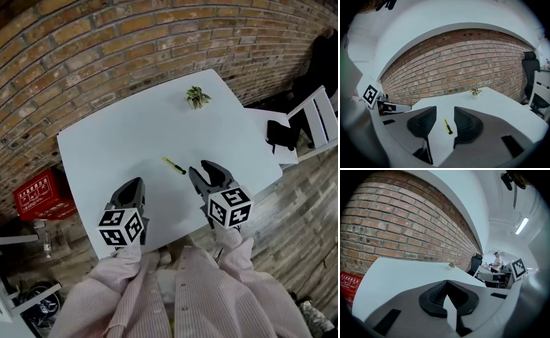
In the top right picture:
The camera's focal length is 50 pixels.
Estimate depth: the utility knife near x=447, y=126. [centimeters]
Maybe 17.8 cm.
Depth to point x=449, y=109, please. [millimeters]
That's 299 mm.
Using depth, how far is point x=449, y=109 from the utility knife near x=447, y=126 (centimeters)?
I get 12.4 cm.
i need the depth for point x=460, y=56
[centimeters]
Point x=460, y=56 sits about 45.4 cm away.
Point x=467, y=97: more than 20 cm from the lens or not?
Yes
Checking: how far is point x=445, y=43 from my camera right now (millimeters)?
Looks like 450 mm.
